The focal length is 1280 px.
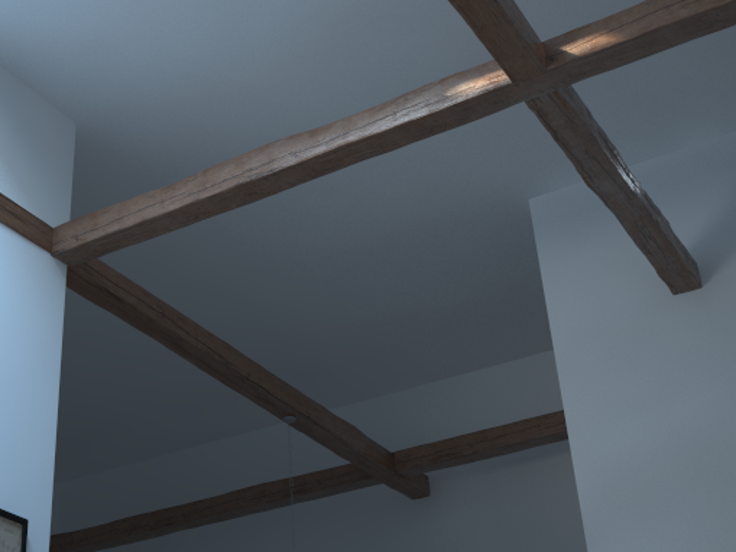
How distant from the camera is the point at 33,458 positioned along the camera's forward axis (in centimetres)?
483

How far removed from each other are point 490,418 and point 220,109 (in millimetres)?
3247

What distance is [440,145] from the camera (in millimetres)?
6100

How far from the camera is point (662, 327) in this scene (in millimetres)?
5960

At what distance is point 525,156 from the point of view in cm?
624

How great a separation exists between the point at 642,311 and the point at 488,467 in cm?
228

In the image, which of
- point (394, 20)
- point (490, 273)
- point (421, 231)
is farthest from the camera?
point (490, 273)

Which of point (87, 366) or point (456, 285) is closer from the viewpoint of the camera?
point (456, 285)

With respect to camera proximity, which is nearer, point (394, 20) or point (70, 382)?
point (394, 20)

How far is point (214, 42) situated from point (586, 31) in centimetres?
165

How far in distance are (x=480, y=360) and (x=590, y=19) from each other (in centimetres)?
325

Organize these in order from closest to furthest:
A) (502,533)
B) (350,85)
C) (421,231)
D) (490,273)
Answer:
(350,85), (421,231), (490,273), (502,533)

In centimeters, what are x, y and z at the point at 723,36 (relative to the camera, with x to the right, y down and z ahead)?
(150, -102, 555)

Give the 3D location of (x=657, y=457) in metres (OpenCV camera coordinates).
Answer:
(1.24, 0.78, 5.73)

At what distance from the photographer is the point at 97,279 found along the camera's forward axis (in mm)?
5532

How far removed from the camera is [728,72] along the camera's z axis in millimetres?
5780

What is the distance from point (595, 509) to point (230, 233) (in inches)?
89.6

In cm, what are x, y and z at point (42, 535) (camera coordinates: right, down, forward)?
(-121, 97, 476)

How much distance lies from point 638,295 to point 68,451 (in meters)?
4.69

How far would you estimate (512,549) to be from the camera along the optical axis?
304 inches

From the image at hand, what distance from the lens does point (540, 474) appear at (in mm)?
7840

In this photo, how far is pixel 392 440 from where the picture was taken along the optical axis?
8417 mm
